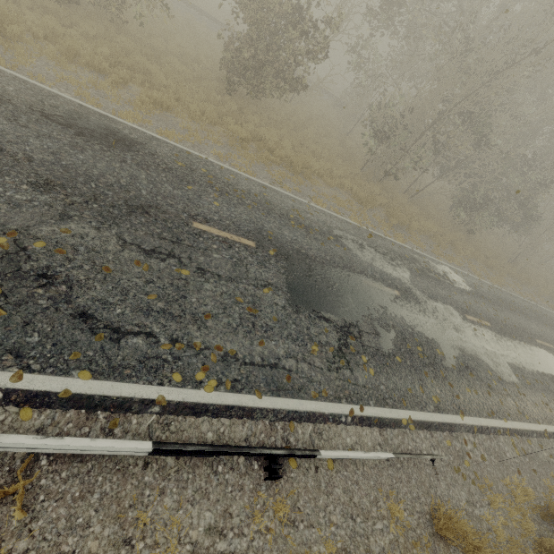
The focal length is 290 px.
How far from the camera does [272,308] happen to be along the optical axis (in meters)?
5.83

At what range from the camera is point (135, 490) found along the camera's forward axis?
3.24m

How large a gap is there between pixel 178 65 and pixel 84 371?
14.1m

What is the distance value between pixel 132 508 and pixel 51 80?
33.4 ft

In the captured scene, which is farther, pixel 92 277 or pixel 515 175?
pixel 515 175

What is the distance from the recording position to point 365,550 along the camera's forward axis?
13.2 ft

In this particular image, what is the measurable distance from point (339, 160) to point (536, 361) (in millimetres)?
12768

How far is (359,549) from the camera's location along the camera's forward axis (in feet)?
13.1

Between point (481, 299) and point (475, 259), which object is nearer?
point (481, 299)

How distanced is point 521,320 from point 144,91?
59.4 feet

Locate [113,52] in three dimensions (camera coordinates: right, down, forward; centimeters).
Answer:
(-579, -794, 1001)

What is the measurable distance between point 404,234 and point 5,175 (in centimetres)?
1436

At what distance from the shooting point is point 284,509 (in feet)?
12.0

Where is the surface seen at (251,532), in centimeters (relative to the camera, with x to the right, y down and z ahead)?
(-32, 310, 350)

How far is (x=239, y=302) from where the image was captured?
5.50m

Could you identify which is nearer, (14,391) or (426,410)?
(14,391)

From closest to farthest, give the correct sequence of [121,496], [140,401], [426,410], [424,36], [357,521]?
[121,496] → [140,401] → [357,521] → [426,410] → [424,36]

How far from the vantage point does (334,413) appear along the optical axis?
5.06 metres

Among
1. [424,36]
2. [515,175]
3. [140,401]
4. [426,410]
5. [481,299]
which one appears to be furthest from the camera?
[515,175]

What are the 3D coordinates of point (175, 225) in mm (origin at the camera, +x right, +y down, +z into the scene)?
(-2117, -1087, 5967)

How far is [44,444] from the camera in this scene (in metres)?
2.87

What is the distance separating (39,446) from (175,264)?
3151mm

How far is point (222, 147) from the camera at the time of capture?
1029cm
